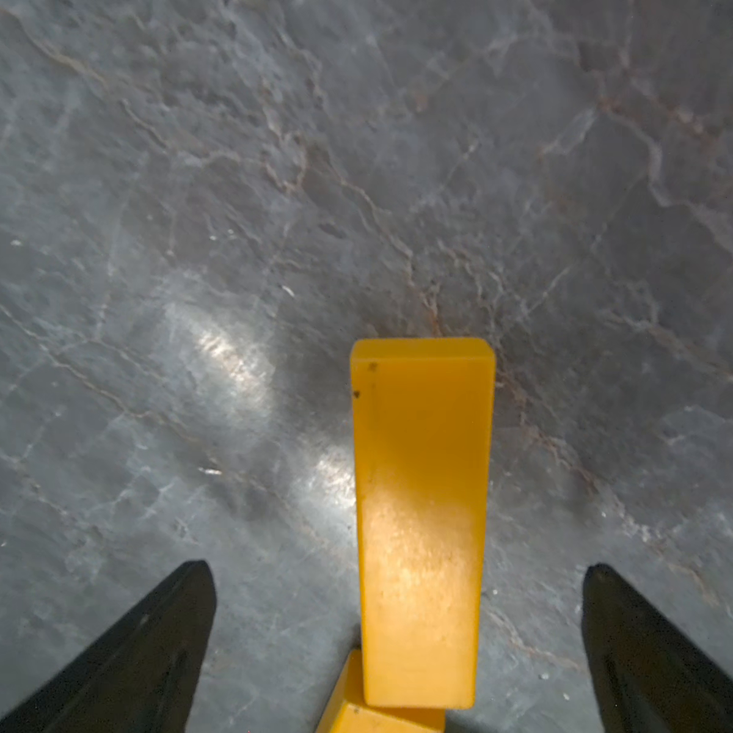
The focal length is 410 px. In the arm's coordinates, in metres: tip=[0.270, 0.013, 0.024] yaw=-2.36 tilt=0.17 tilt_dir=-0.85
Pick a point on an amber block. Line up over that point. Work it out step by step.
Amber block: at (419, 508)
Spot straight below the gripper: (392, 584)
Offset right in the image ≈ 0.006 m
Offset up in the image ≈ 0.019 m
Image right, in the arm's axes = (cos(yaw), sin(yaw)) = (cos(-2.36), sin(-2.36)) = (-0.710, -0.704)
Image up, in the arm's axes = (-sin(yaw), cos(yaw)) = (0.704, -0.710)
Move = offset right * image right + offset up * image up = 0.006 * (-0.710, -0.704) + 0.019 * (0.704, -0.710) = (0.009, -0.018) m
Goal = tip + move = (0.270, 0.013) + (0.009, -0.018) = (0.279, -0.005) m
Distance to move = sqrt(0.009^2 + (-0.018)^2) = 0.02012 m
Already lined up (within 0.02 m)? 0.02012 >= 0.02, so no
